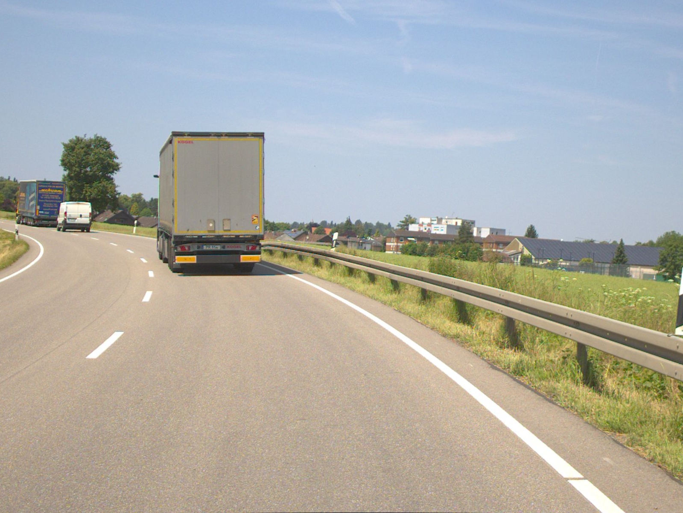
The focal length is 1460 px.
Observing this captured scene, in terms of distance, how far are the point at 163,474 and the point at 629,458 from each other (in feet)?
9.99

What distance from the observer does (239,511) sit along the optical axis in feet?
25.8

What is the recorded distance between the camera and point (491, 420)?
452 inches

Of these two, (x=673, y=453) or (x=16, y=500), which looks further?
(x=673, y=453)

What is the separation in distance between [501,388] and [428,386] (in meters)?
0.71

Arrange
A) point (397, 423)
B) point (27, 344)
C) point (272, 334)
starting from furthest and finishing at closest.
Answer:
point (272, 334)
point (27, 344)
point (397, 423)

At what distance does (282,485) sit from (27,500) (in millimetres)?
1479

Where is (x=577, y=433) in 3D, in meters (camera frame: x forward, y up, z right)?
(10.78, -1.29, 1.74)

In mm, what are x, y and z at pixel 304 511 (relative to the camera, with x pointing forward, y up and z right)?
(7901, -1367, -201)

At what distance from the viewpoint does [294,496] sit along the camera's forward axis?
831 centimetres

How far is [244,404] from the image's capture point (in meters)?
12.4

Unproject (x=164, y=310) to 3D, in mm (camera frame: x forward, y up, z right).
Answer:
(25806, -941, -3114)

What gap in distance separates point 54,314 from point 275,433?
47.7ft

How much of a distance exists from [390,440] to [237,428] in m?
1.35

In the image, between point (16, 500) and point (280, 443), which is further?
point (280, 443)

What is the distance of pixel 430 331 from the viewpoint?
20794 millimetres

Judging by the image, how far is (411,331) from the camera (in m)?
20.9

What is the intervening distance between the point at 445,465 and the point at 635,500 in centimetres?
153

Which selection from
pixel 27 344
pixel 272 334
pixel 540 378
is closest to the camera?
pixel 540 378

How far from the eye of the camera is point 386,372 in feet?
49.6

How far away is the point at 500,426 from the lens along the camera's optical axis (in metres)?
11.1

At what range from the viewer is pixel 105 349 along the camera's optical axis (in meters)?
18.0

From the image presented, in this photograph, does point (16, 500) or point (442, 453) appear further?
point (442, 453)
